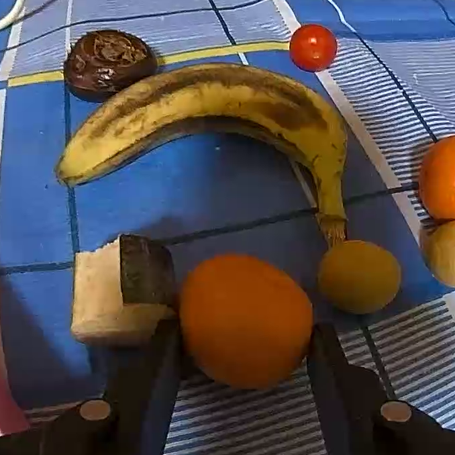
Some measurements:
How wide does the orange at pixel x=244, y=313 measure? A rough figure will do.
36 mm.
Which lies at the greater depth: the banana at pixel x=237, y=98 or the orange at pixel x=244, y=313?
The banana.
Tell me the distance between the orange at pixel x=244, y=313 and the banana at pixel x=237, y=98. A rough figure will do.
95 mm.
